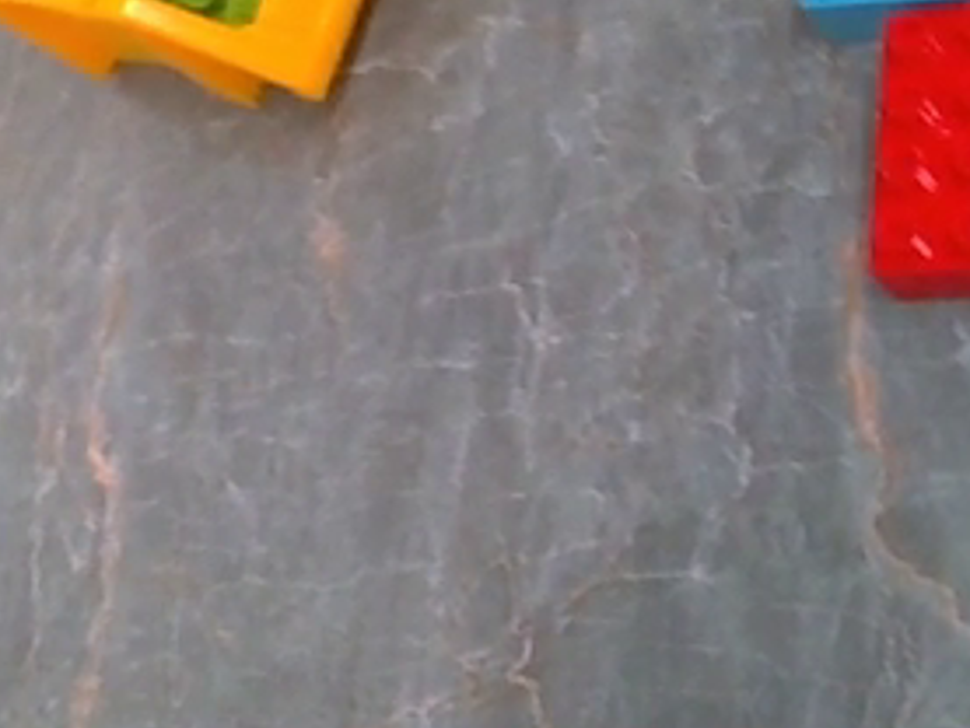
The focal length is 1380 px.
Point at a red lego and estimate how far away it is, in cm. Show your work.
Pixel: (957, 183)
Endpoints: (955, 5), (955, 295)
Span in pixels = 295 - 5 = 290 px
Real span ≈ 6.6 cm
Distance = focal length * real span / span in pixels = 1380 * 6.6 / 290 = 31.4 cm
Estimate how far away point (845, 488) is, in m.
0.307
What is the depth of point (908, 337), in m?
0.309
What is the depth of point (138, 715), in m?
0.419
